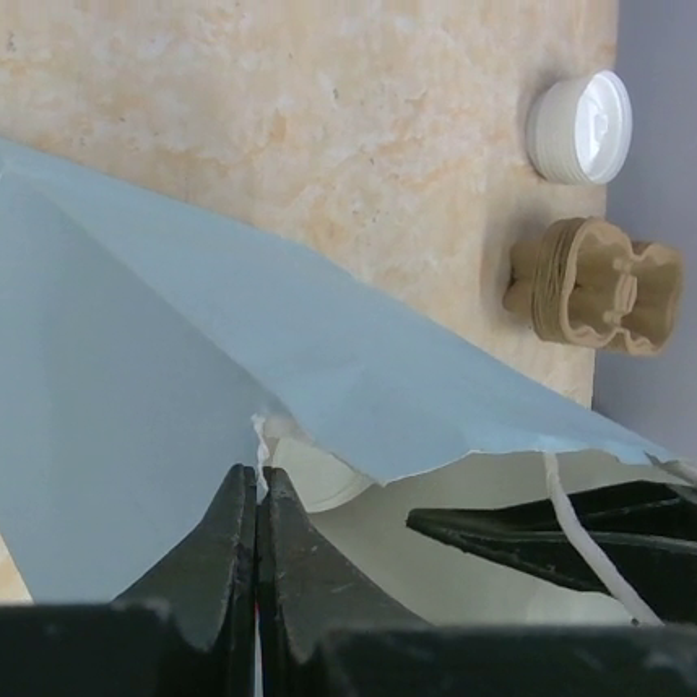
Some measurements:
Side to side, the width of the brown cup carrier is about 107 millimetres.
The estimated depth of the white sip lid at (579, 125) from the camera is 590 millimetres.
